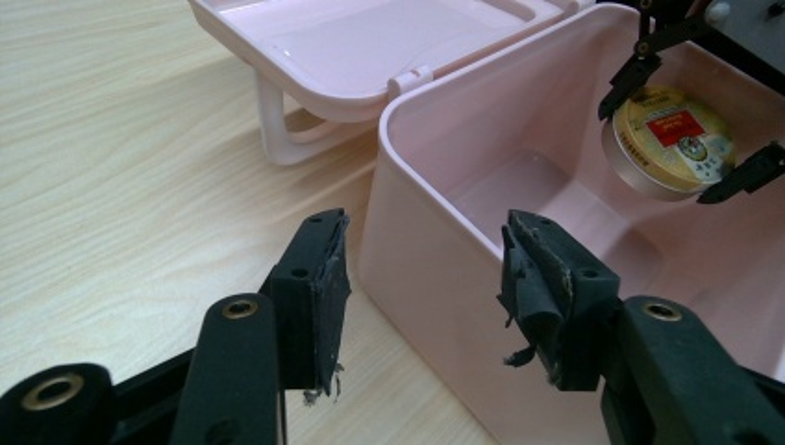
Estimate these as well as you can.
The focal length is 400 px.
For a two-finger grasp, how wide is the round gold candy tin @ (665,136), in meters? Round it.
~0.06 m
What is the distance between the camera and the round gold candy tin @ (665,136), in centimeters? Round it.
~23 cm
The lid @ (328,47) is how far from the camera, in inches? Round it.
~9 in
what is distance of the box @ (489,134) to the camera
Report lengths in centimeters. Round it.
~27 cm
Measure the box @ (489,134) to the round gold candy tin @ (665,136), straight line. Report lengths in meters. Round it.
~0.10 m
